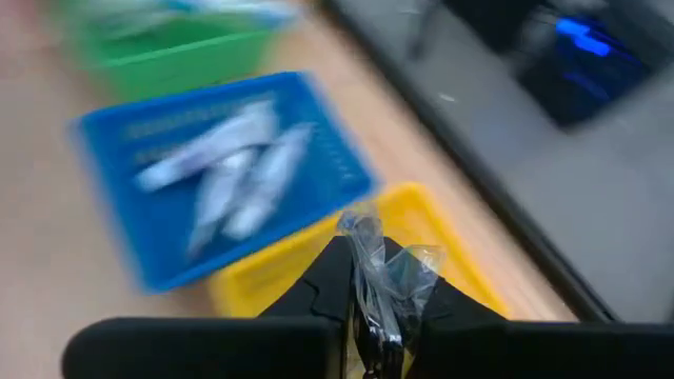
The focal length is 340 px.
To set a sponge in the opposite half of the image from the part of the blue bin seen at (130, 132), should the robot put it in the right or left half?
right
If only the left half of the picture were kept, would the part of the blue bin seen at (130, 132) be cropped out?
no
